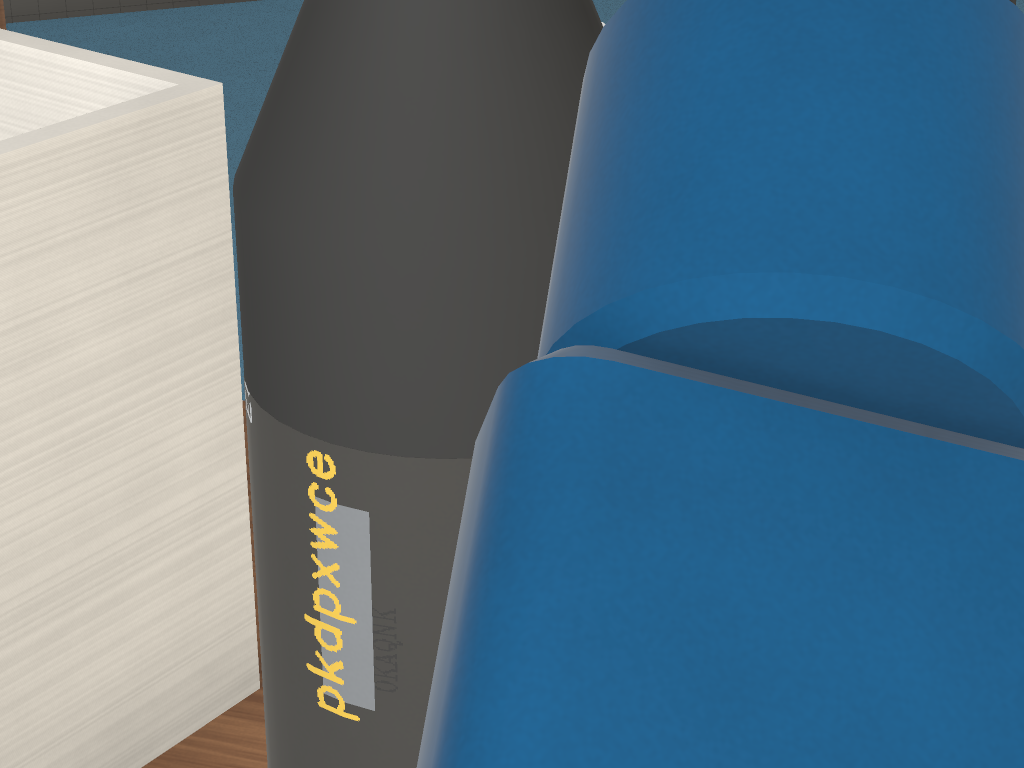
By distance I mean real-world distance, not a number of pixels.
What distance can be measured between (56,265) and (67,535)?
0.066 m

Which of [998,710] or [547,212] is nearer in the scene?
[998,710]

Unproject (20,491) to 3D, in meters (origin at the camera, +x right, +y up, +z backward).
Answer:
(-0.110, -0.024, -0.419)

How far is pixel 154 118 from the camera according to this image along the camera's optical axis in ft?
1.384

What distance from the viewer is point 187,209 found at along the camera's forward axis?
17.25 inches

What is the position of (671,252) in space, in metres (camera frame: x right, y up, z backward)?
(0.015, 0.013, -0.178)

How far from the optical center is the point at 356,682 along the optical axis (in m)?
0.335

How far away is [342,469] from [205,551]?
169 millimetres

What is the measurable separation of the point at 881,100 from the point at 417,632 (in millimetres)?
169

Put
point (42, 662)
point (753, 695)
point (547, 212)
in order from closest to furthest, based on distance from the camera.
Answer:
point (753, 695), point (547, 212), point (42, 662)

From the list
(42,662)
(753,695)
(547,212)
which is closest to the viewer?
(753,695)

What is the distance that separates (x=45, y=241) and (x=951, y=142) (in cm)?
26.5

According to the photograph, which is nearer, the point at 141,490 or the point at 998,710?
the point at 998,710

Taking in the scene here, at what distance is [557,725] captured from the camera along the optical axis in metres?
0.156

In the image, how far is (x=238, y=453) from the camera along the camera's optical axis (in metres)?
0.476

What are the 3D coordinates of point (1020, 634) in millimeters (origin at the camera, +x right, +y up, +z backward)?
(46, -23, -170)

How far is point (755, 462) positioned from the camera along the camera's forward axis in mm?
173

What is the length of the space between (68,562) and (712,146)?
29.0 centimetres

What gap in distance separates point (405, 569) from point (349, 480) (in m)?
0.018

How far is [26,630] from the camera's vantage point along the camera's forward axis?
432 mm

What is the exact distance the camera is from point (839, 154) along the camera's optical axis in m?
0.179

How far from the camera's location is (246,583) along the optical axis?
0.493 metres

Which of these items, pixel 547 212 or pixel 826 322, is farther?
pixel 547 212
